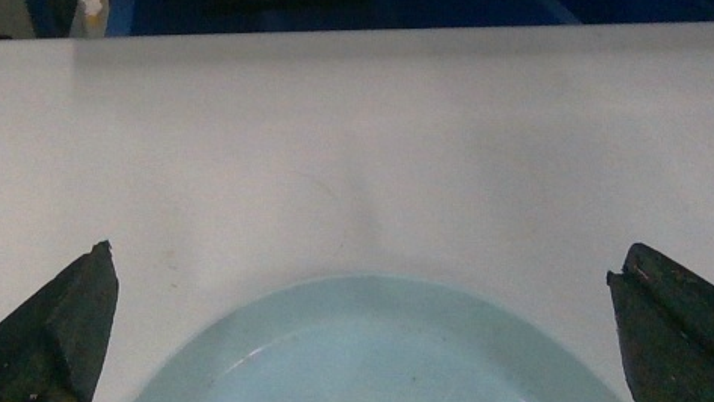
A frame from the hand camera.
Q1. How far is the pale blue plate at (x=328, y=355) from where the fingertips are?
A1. 0.118 m

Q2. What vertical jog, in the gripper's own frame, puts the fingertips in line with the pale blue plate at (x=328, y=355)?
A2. 0.098 m down

